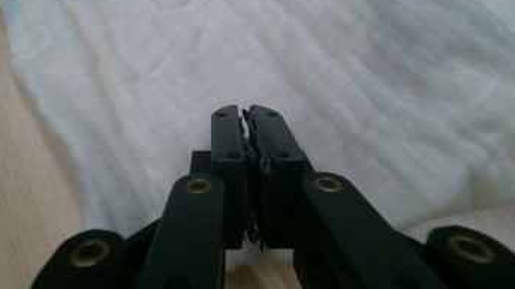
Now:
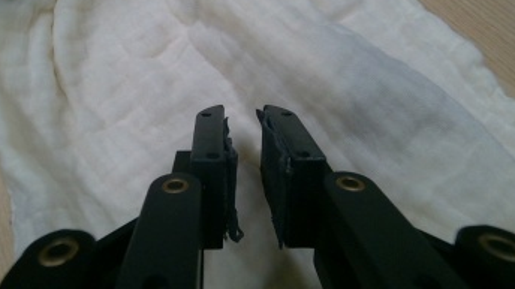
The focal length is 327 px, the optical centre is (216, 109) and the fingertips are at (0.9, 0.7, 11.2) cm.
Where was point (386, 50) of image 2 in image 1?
out of view
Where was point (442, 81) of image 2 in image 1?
[502, 4]
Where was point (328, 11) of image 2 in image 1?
out of view
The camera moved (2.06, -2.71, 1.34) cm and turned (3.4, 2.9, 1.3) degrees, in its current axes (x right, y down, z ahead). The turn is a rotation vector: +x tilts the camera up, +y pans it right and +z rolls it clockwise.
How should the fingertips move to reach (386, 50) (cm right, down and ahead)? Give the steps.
Match in image 1: out of view, so can't triangulate
Estimated depth ≈ 13.4 cm
Right of the camera = (x − centre x) × depth ÷ focal length = (386 − 216) × 13.4 ÷ 327 = 7.0 cm
Down from the camera = (y − centre y) × depth ÷ focal length = (50 − 109) × 13.4 ÷ 327 = -2.4 cm
From the fingertips = (right, down, depth) − fingertips = (7.0, -2.4, 13.4) − (0.9, 0.7, 11.2) = (6.1, -3.1, 2.2) cm
Is that point where the fingertips would close? no
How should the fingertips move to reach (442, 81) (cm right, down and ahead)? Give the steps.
Match in image 1: (502, 4)
Lens distortion: small
With the camera's turn undone = (502, 4) rotated by (-3.4, -2.9, -1.3) degrees = (467, 23)
Parallax in y = 23 − 81 = -58 px
Pixels from centre = 23 − 109 = -86 px
Depth = (focal length × move down − pixels from centre × move ahead) ÷ parallax = (327 × (-2.71) − (-86) × 1.34) ÷ (-58) = (-886.17 − (-115.24)) ÷ (-58) = -770.93 ÷ (-58) = 13.3 cm
Right of the camera = (x − centre x) × depth ÷ focal length = (442 − 216) × 13.3 ÷ 327 = 9.2 cm
Down from the camera = (y − centre y) × depth ÷ focal length = (81 − 109) × 13.3 ÷ 327 = -1.1 cm
From the fingertips = (right, down, depth) − fingertips = (9.2, -1.1, 13.3) − (0.9, 0.7, 11.2) = (8.3, -1.8, 2.1) cm
Is that point where the fingertips would close? no
